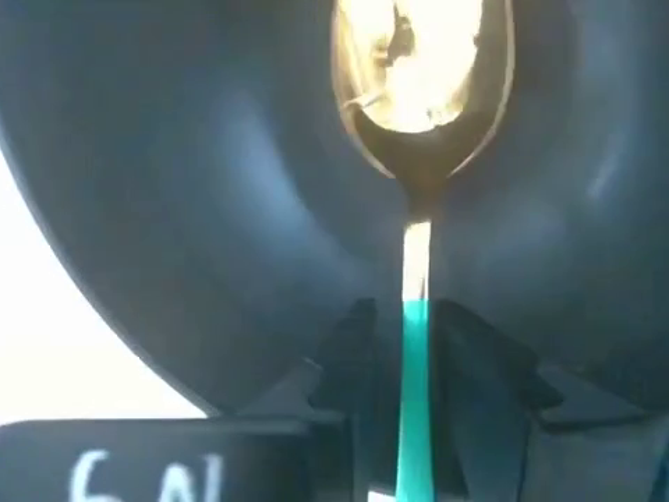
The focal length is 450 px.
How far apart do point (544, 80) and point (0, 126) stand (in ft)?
0.421

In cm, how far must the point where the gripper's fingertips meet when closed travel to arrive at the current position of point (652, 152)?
8.5

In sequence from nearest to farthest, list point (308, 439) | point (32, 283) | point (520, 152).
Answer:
point (308, 439) < point (520, 152) < point (32, 283)

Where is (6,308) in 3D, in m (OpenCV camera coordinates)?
(-0.171, 0.030, 0.245)

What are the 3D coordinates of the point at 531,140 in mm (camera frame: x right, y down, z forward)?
(59, -33, 131)

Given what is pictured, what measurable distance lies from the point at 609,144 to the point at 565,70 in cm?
2.5

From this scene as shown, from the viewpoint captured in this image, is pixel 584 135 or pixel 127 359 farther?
pixel 127 359

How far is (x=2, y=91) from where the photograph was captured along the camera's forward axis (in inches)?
3.38

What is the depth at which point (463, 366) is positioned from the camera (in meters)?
0.082

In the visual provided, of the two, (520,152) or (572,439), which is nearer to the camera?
(572,439)

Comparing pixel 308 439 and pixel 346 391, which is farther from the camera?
pixel 346 391

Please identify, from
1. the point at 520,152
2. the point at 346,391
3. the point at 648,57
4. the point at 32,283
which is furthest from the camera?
the point at 32,283

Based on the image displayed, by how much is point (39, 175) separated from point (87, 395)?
20.4 cm

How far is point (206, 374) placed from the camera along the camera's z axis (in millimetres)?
108

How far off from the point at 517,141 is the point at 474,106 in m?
0.017

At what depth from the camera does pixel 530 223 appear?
0.138 m

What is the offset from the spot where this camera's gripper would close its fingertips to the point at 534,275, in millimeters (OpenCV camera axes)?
(45, -11, 28)

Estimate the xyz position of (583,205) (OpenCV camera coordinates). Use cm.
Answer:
(7.5, -1.4, 13.2)

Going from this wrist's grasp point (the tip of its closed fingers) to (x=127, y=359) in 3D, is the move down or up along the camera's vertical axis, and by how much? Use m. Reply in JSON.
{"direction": "down", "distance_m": 0.036}

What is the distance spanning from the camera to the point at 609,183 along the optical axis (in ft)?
0.418

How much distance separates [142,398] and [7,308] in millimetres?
85

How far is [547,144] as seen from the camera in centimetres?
13.0

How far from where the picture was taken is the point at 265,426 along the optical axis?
35mm

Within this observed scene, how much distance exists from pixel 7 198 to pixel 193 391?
0.166 m

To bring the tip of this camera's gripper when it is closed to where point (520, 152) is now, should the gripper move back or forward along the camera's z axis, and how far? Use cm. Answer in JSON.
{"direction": "forward", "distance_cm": 2.5}

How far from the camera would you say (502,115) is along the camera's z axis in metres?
0.130

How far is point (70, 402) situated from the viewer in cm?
26.4
